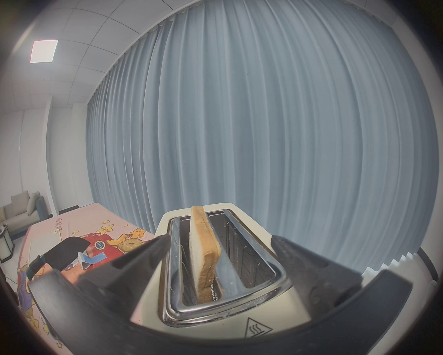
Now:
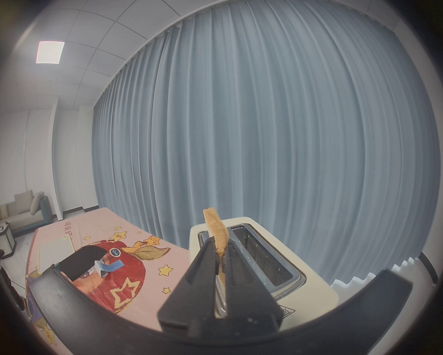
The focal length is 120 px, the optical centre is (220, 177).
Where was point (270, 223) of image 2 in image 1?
[263, 215]
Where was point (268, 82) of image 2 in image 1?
[260, 70]
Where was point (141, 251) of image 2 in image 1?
[124, 244]
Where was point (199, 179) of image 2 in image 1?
[190, 172]
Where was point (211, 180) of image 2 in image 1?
[202, 172]
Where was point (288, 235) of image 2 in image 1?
[282, 228]
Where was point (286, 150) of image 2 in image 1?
[279, 139]
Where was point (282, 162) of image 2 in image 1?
[275, 152]
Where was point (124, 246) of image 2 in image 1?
[110, 239]
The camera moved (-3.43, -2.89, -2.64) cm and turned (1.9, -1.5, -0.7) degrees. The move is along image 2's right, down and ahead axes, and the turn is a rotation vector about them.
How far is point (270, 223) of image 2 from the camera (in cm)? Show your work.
In image 1: (263, 215)
Lens distortion: small
Without the rotation = (263, 215) rotated by (-1.9, 1.5, 0.7) degrees = (267, 220)
Disparity in x = 267 - 270 = -3 px, too small to triangulate
Estimated depth ≈ 70.7 cm
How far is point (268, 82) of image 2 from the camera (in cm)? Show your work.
In image 1: (260, 70)
Lens distortion: too large to triangulate
Estimated depth ≈ 58.4 cm
